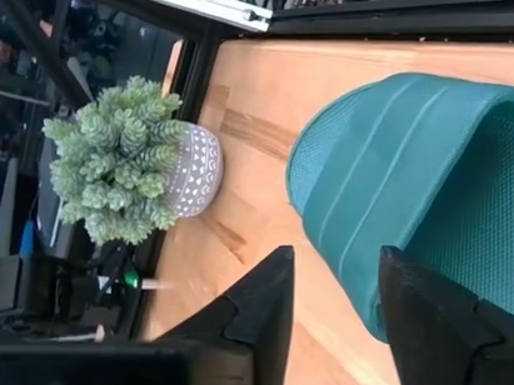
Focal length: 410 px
Gust hitting the teal slide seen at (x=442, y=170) on its centre-facing side: would it move right or left in the photo?
right
Within the frame, could more equal-width items be lined up side by side to the right of the teal slide than to its left?
no
